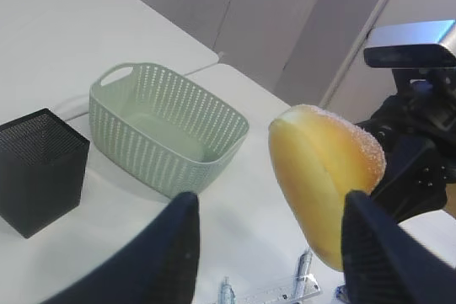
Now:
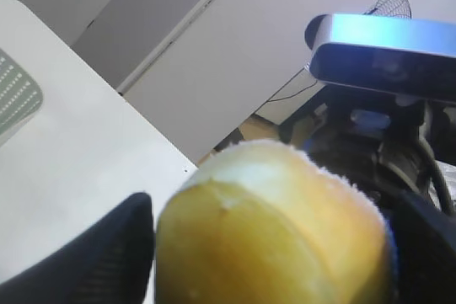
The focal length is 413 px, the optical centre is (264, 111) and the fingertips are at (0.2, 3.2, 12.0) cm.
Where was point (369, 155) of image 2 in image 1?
[402, 106]
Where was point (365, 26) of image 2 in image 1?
[389, 35]
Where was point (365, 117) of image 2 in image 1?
[418, 83]
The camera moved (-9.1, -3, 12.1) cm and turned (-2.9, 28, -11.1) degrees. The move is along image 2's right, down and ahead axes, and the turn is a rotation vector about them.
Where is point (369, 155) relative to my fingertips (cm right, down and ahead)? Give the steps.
Same point in image 1: (402, 106)
Lens distortion: small
Without the rotation = (402, 106) rotated by (2.9, -28, 11.1) degrees = (196, 92)
Disparity in x = 196 - 369 = -173 px
Pixels from centre = 196 - 264 = -68 px
Depth = (focal length * move right - pixels from centre * move ahead) / disparity = (413 * (-9.1) - (-68) * 12.1) / (-173) = (-3758.3 - (-822.8)) / (-173) = -2935.5 / (-173) = 17.0 cm
Right of the camera = (x - centre x) * depth / focal length = (369 - 264) * 17.0 / 413 = 4.3 cm
Down from the camera = (y - centre y) * depth / focal length = (155 - 111) * 17.0 / 413 = 1.8 cm
From the fingertips = (right, down, depth) - fingertips = (4.3, 1.8, 17.0) - (0.2, 3.2, 12.0) = (4.1, -1.4, 5.0) cm
If I closed now, would that point be between the fingertips? no
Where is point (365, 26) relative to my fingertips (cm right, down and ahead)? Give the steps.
Same point in image 1: (389, 35)
Lens distortion: small
Without the rotation = (389, 35) rotated by (2.9, -28, 11.1) degrees = (198, 21)
Disparity in x = 198 - 365 = -167 px
Pixels from centre = 198 - 264 = -66 px
Depth = (focal length * move right - pixels from centre * move ahead) / disparity = (413 * (-9.1) - (-66) * 12.1) / (-167) = (-3758.3 - (-798.6)) / (-167) = -2959.7 / (-167) = 17.7 cm
Right of the camera = (x - centre x) * depth / focal length = (365 - 264) * 17.7 / 413 = 4.3 cm
Down from the camera = (y - centre y) * depth / focal length = (26 - 111) * 17.7 / 413 = -3.6 cm
From the fingertips = (right, down, depth) - fingertips = (4.3, -3.6, 17.7) - (0.2, 3.2, 12.0) = (4.1, -6.8, 5.7) cm
If I closed now, would that point be between the fingertips? no
